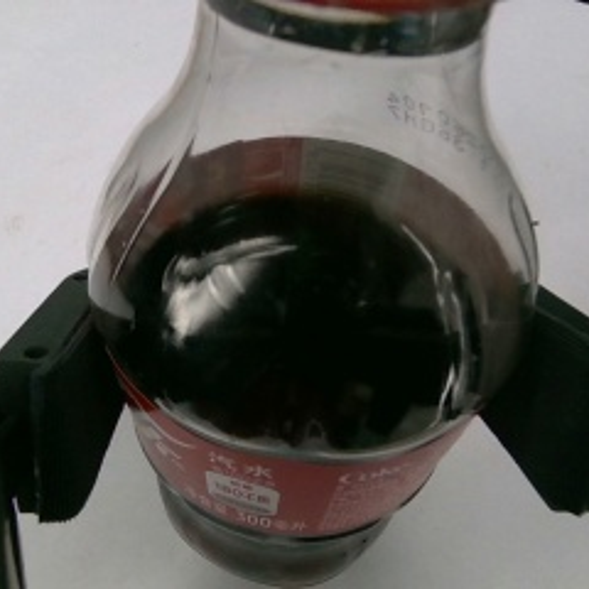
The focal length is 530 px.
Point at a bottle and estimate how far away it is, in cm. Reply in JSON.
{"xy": [315, 254], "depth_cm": 6.7}
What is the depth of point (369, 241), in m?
0.066
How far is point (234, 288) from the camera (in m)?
0.068
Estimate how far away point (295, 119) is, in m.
0.063
